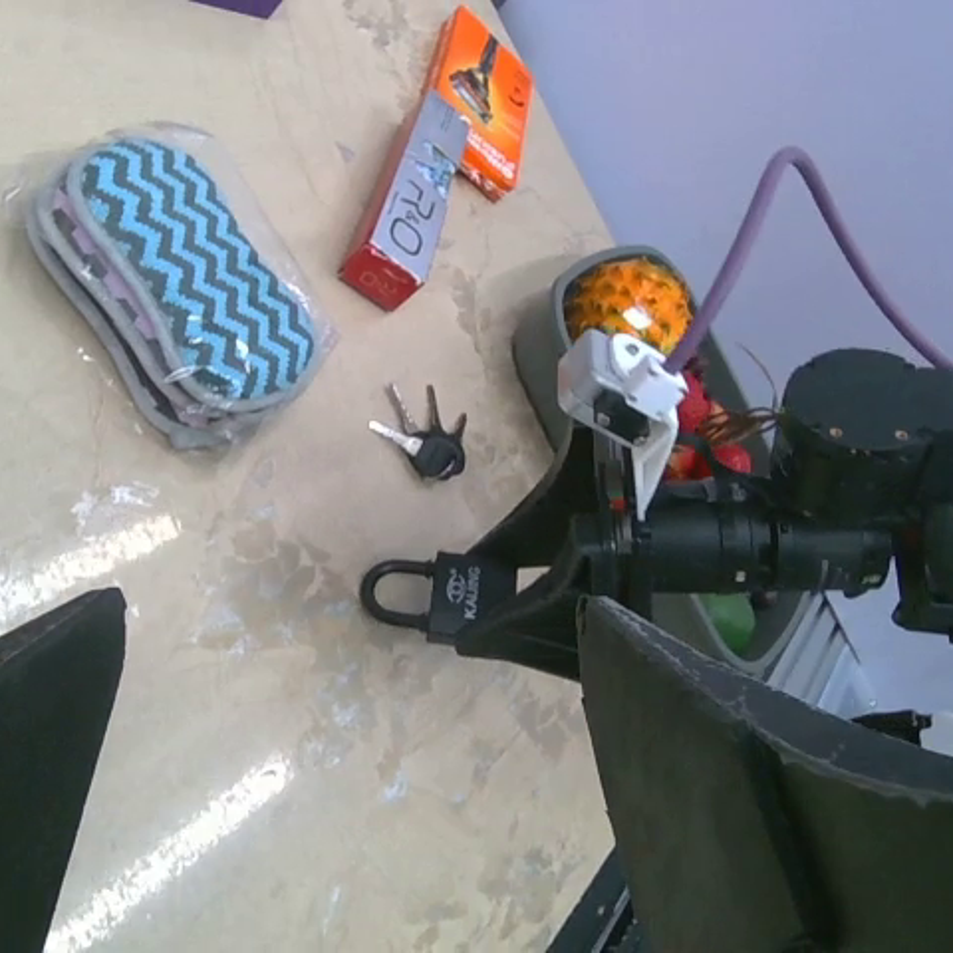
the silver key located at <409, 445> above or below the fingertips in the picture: above
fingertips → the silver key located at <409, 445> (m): 0.36
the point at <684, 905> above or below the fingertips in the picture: below
